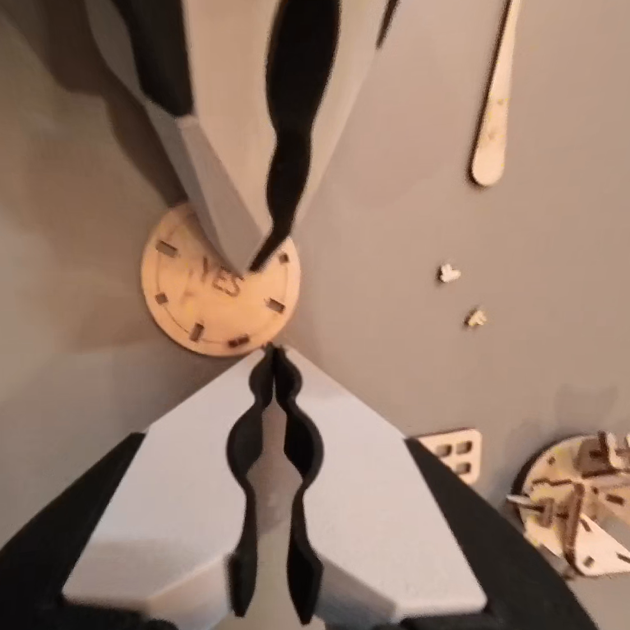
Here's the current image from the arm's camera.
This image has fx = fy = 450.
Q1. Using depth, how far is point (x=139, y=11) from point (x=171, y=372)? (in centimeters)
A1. 11cm

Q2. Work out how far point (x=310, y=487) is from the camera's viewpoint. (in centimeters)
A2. 8cm

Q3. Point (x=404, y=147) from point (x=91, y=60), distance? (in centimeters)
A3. 10cm

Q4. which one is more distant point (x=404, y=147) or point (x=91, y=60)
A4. Point (x=404, y=147)

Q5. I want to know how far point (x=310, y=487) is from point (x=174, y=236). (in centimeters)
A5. 10cm

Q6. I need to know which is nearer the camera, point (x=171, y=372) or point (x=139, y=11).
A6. Point (x=139, y=11)

